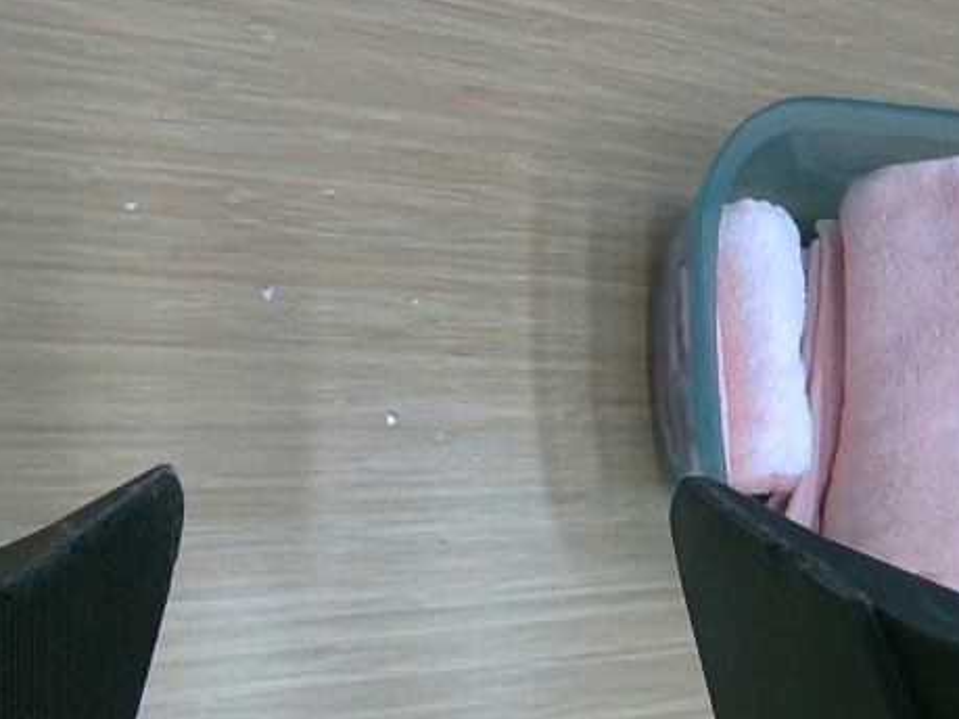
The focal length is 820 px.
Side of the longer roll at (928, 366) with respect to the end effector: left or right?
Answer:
right
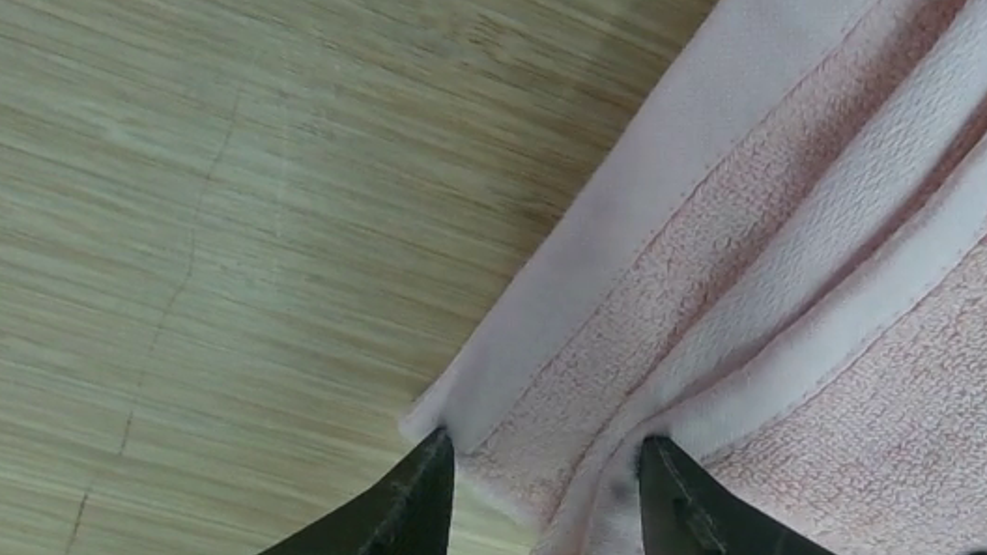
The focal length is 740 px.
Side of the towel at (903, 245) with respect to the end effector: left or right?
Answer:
right
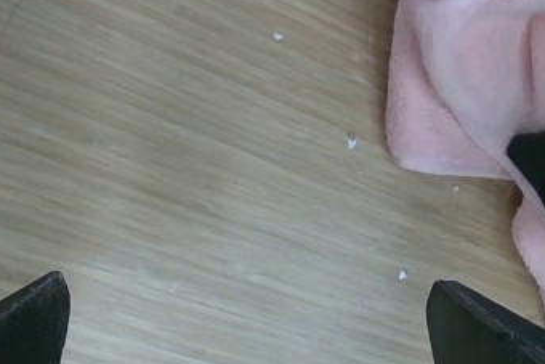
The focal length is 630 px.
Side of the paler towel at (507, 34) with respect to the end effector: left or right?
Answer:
right
